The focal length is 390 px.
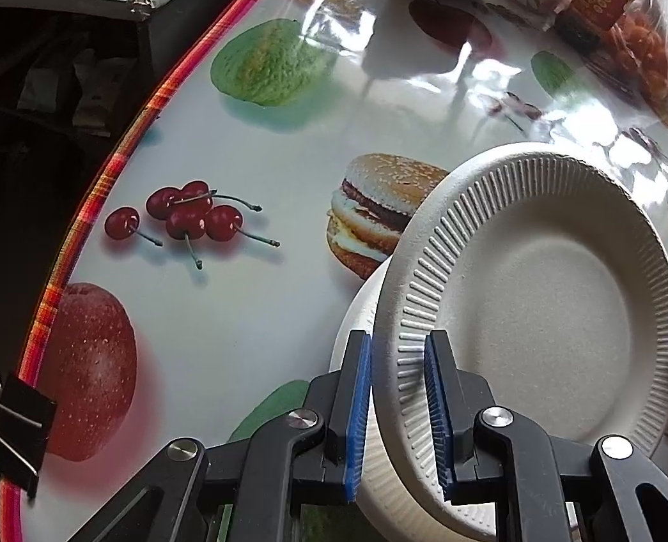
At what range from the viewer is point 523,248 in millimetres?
153

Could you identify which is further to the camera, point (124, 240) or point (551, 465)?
point (124, 240)

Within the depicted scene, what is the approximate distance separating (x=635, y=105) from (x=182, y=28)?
525mm

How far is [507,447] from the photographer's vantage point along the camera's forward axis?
0.222 ft

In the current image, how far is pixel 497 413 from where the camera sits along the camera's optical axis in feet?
0.254

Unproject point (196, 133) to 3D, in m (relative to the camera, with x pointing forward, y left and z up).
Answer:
(0.196, 0.077, 0.072)

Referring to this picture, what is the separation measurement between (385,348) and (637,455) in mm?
79

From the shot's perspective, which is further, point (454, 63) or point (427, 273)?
point (454, 63)

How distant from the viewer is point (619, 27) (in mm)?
330

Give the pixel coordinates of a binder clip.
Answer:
[6,415]

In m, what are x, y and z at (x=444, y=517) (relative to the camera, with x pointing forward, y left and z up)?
(0.111, -0.034, -0.084)

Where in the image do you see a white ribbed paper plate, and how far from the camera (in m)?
(550, 318), 0.148 m

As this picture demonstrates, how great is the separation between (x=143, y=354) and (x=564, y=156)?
8.07 inches

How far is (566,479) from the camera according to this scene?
61 millimetres

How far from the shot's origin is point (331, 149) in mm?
208

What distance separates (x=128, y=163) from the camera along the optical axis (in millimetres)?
183

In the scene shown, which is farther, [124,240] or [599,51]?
[599,51]

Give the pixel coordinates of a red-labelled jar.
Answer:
(600, 0)

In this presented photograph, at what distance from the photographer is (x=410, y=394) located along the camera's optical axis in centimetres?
11.8

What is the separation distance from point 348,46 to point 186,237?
17.6 cm
